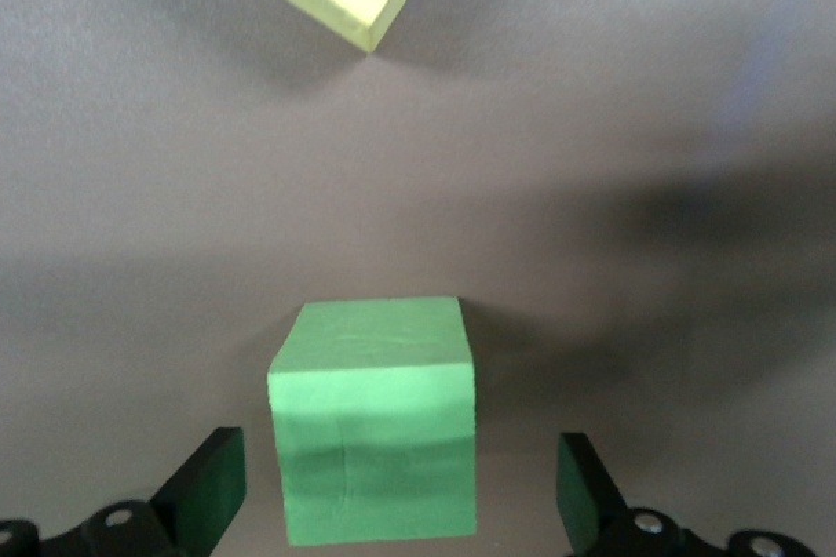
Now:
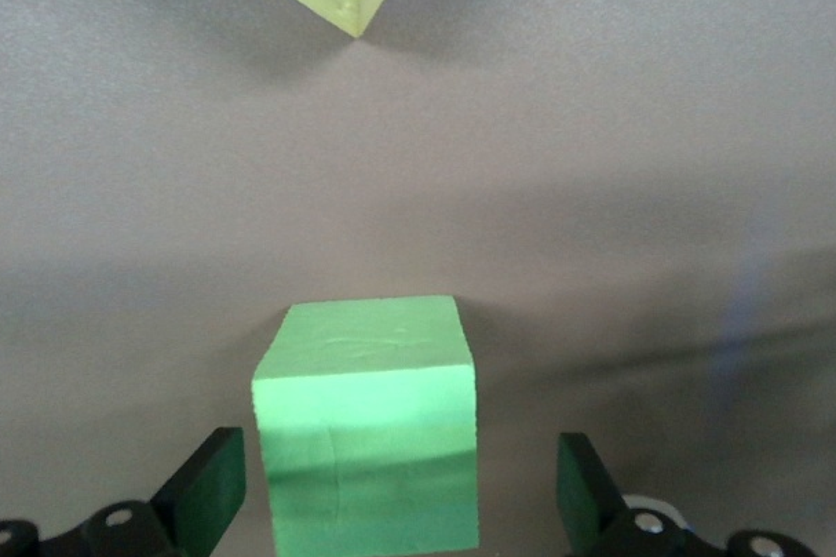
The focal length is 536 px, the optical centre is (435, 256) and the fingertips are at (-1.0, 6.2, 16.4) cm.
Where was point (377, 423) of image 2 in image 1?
[381, 417]
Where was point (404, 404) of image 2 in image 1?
[407, 400]
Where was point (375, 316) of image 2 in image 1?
[383, 316]
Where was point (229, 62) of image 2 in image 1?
[249, 75]
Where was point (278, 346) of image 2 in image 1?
[292, 342]
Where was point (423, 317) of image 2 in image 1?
[428, 318]
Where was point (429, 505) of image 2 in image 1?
[429, 493]
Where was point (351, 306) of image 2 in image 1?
[361, 306]
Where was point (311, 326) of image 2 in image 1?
[323, 324]
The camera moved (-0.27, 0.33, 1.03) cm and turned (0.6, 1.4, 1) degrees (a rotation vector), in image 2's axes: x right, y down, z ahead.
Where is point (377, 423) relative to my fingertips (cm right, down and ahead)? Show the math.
Match in image 1: (381, 417)
Lens distortion: small
Corrected for the turn = (381, 417) rotated by (-0.6, -1.4, -1) degrees = (370, 425)
Disparity in x = 370 - 377 = -7 px, too small to triangulate
Depth by eye ≈ 14.7 cm
Right of the camera = (x - centre x) × depth / focal length = (377 - 435) × 14.7 / 536 = -1.6 cm
Down from the camera = (y - centre y) × depth / focal length = (423 - 256) × 14.7 / 536 = 4.6 cm
From the fingertips = (right, down, depth) - fingertips = (-1.6, 4.6, 14.7) - (-1.0, 6.2, 16.4) = (-0.6, -1.6, -1.7) cm
Would closing now pinch that exact spot? maybe
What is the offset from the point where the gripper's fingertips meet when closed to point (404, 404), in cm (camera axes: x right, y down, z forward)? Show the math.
Match in image 1: (407, 400)
Lens distortion: small
Corrected for the turn = (407, 400) rotated by (-0.6, -1.4, -1) degrees = (396, 407)
Disparity in x = 396 - 404 = -8 px, too small to triangulate
Depth by eye ≈ 14.6 cm
Right of the camera = (x - centre x) × depth / focal length = (404 - 435) × 14.6 / 536 = -0.8 cm
Down from the camera = (y - centre y) × depth / focal length = (404 - 256) × 14.6 / 536 = 4.0 cm
From the fingertips = (right, down, depth) - fingertips = (-0.8, 4.0, 14.6) - (-1.0, 6.2, 16.4) = (0.2, -2.2, -1.8) cm
Would closing now pinch that exact spot? no
